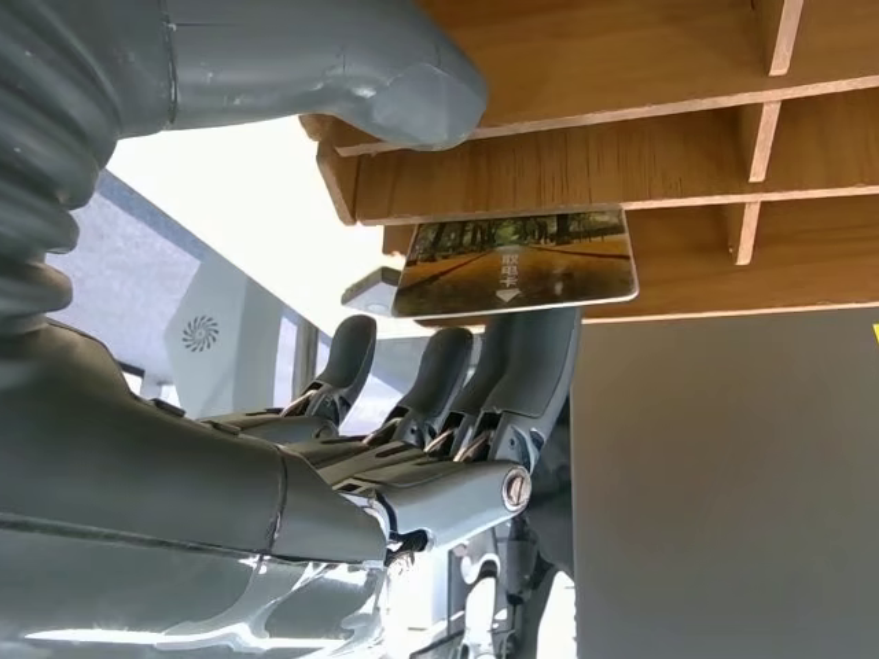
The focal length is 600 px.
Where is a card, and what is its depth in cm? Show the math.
Pixel: (533, 261)
Edge pixels: (402, 272), (633, 256)
Span in the image = √((633 − 402)² + (272 − 256)²) = 232 px
True span ≈ 5.5 cm
Depth = focal length × true span ÷ span in the image = 600 × 5.5 ÷ 232 = 14.2 cm
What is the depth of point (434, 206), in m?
0.154
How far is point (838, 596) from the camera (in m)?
0.230
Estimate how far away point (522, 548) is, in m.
2.007
